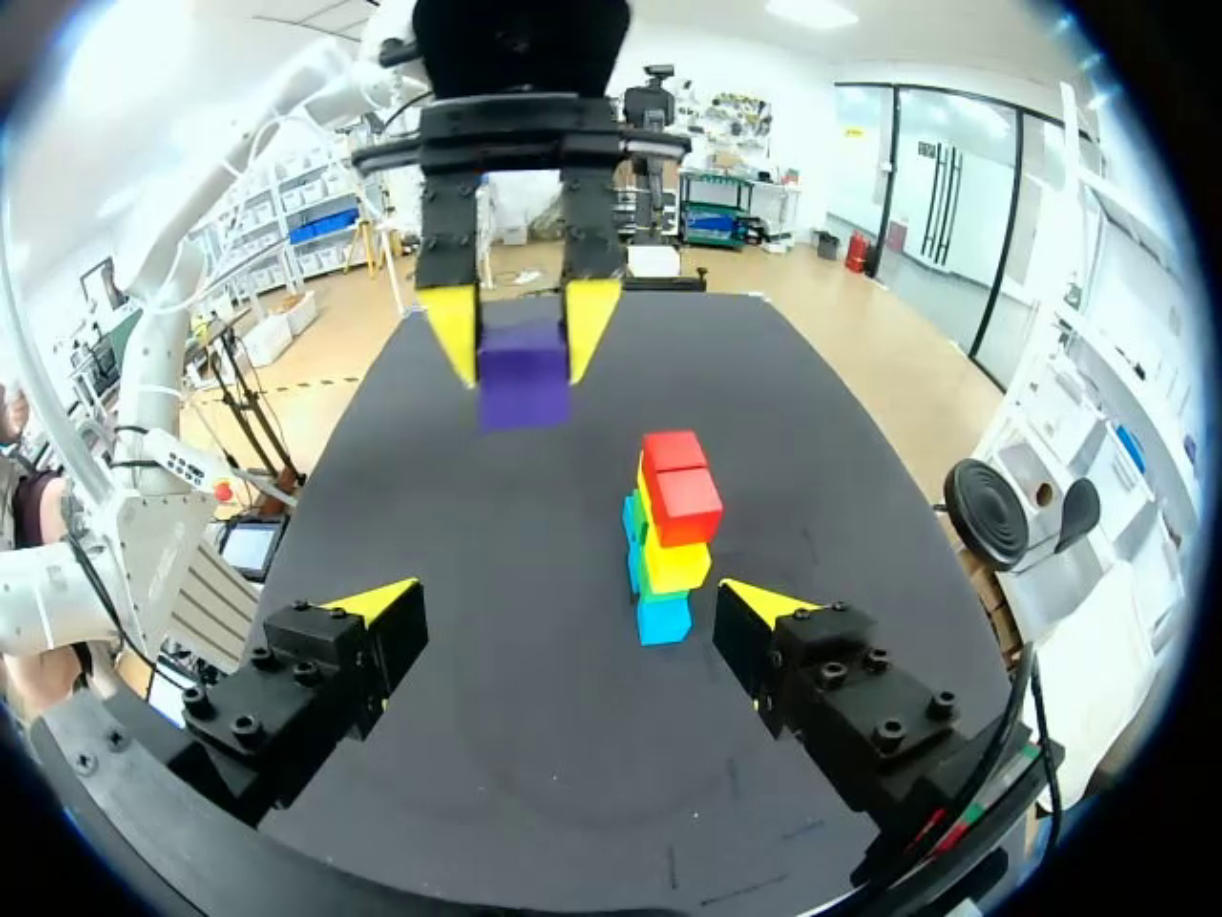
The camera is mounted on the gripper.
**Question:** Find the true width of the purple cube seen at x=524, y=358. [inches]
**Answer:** 1.2 inches, roughly.

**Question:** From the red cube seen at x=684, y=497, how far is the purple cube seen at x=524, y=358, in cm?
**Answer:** It's about 11.4 centimeters.

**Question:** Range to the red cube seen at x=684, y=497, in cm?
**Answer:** Around 20.3 centimeters.

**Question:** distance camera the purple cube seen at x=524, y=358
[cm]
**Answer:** That's 13.5 centimeters.

